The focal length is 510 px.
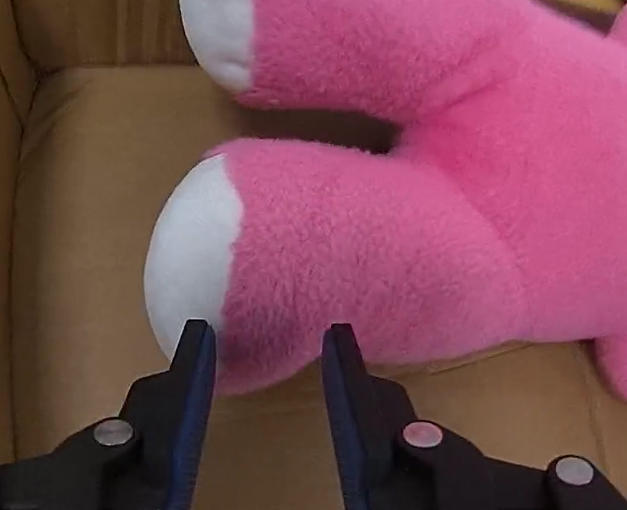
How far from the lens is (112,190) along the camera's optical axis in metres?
0.178

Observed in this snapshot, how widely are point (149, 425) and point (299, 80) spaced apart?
0.097 m

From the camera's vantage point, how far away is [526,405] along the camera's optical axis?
20.5 cm

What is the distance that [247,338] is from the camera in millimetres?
123

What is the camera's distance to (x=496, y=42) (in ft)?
0.448

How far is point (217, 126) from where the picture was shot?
202 mm

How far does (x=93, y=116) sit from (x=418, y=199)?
5.25 inches

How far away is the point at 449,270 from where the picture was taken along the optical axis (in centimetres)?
13.9

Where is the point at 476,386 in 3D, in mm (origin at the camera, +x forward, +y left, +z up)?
(198, -67, -54)

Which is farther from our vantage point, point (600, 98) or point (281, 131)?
point (281, 131)

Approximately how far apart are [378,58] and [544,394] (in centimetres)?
16.8

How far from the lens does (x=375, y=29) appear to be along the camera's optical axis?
126 millimetres

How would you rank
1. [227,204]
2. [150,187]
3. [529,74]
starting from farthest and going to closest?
[150,187], [529,74], [227,204]

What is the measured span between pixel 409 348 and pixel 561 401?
0.119 meters

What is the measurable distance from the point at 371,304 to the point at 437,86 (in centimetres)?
6.5

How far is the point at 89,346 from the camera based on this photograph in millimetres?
154

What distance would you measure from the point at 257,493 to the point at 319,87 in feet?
0.413

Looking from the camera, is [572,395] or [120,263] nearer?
[120,263]

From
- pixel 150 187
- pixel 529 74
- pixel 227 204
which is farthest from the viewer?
pixel 150 187

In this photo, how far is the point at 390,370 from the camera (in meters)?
0.189

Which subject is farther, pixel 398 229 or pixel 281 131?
pixel 281 131

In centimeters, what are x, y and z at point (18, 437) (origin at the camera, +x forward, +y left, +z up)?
(13.5, 9.1, -6.1)

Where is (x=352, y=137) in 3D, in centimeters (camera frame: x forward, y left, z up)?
(22.0, -1.8, 5.1)
